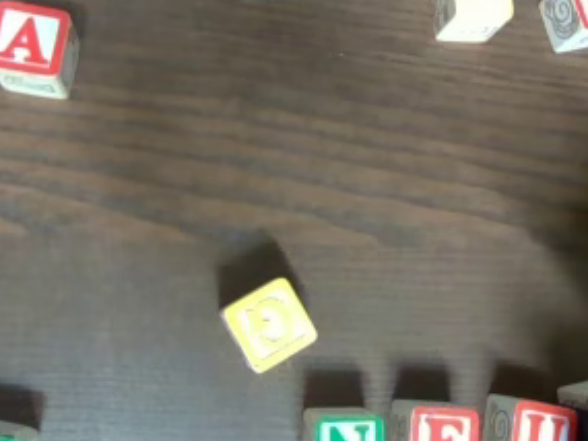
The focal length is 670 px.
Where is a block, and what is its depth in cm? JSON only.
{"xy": [267, 320], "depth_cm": 27.9}
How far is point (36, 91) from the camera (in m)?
0.297
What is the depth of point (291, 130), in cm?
32.5
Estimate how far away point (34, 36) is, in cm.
27.8
